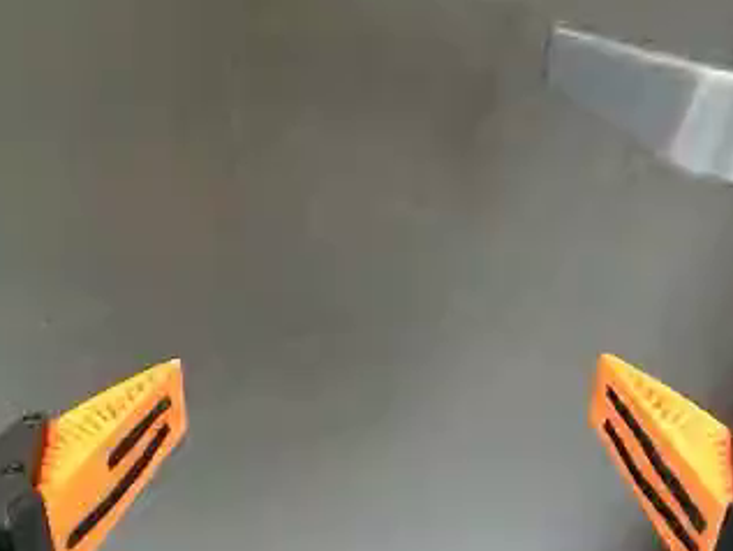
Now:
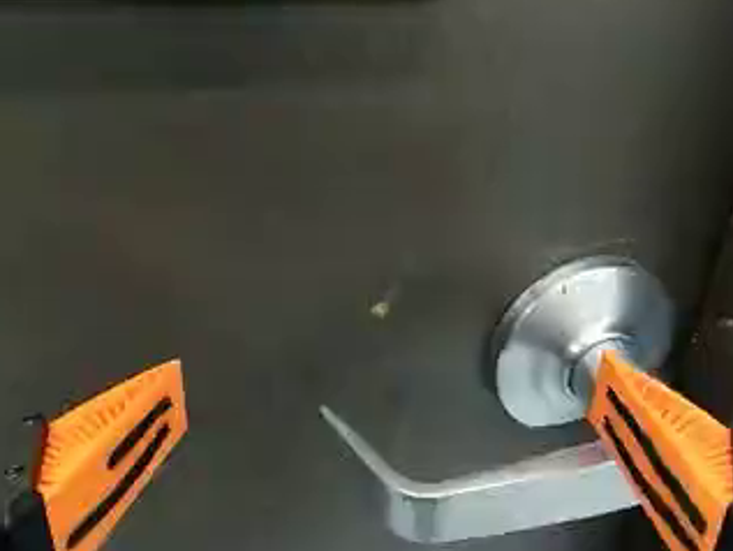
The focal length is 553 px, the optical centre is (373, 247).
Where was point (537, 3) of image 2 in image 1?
out of view
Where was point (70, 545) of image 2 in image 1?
on the gripper
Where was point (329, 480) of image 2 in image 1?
[513, 198]
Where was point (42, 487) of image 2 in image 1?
on the gripper
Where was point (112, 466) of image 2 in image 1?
on the gripper
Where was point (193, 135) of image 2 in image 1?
out of view
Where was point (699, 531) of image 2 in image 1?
on the gripper
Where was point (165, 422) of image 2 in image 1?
on the gripper
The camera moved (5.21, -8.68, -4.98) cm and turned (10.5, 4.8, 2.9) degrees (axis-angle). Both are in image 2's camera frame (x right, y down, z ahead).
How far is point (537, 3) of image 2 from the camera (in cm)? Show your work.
Same point in image 1: out of view, so can't triangulate
Estimated depth ~ 17.7 cm
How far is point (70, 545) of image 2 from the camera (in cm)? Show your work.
Same point in image 1: it moves with the camera, so can't triangulate
Estimated depth ~ 12.6 cm
